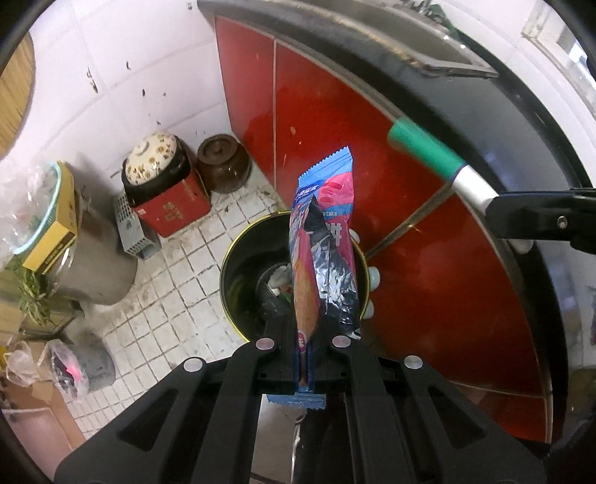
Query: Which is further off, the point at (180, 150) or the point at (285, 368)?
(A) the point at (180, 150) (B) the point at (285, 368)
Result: A
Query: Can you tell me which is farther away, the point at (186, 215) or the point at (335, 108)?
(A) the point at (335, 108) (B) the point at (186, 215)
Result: B
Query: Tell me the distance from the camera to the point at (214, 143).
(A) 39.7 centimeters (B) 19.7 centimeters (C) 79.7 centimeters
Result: C
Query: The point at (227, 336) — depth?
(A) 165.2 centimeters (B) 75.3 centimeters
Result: B
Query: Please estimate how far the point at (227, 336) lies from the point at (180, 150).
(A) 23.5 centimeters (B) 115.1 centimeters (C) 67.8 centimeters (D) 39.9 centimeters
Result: C
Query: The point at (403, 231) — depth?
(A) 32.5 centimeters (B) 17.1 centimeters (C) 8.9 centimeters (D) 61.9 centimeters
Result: A
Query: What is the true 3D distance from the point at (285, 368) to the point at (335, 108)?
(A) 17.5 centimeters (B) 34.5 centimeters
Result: B
